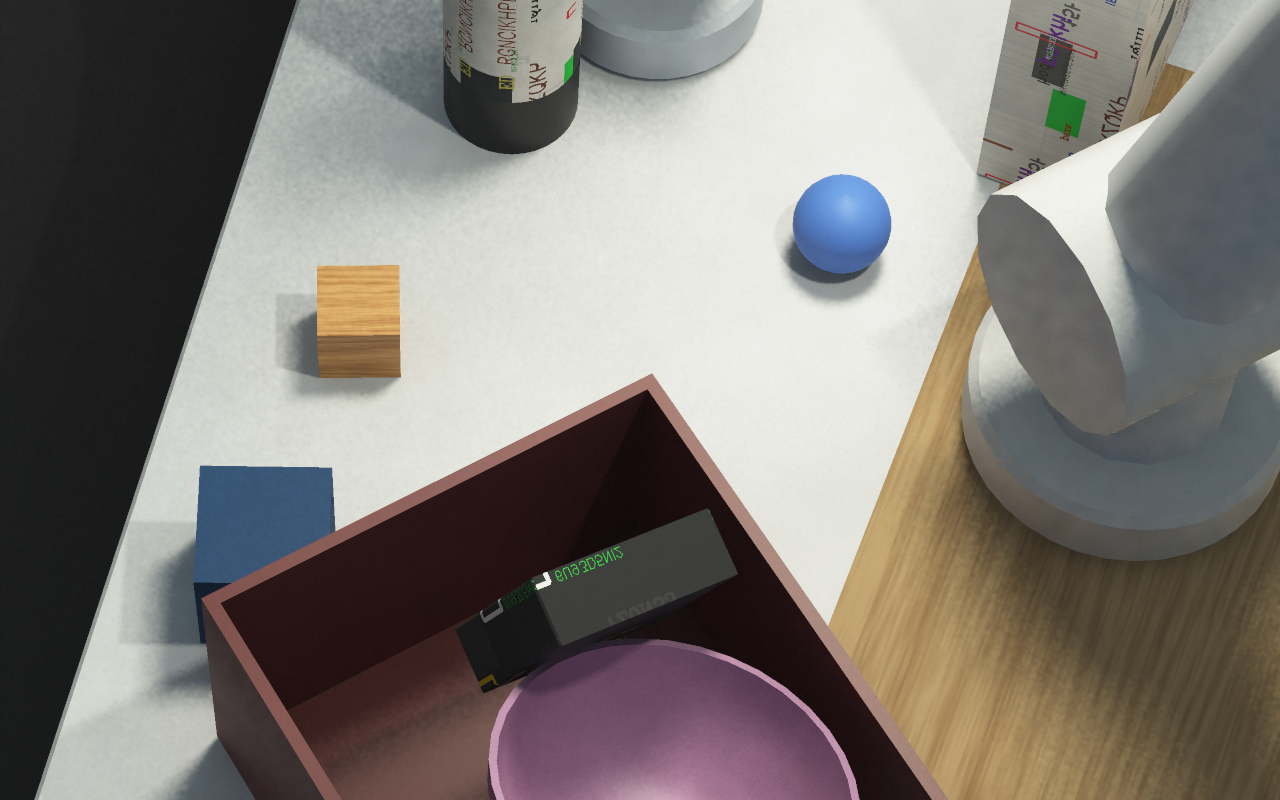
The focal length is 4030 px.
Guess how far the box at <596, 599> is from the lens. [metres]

1.49 m

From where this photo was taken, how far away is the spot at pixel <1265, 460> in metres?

1.68 m

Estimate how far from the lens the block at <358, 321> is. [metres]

1.69 m

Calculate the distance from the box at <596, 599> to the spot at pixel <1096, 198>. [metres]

0.26 m

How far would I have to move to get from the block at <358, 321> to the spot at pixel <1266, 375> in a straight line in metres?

0.38 m

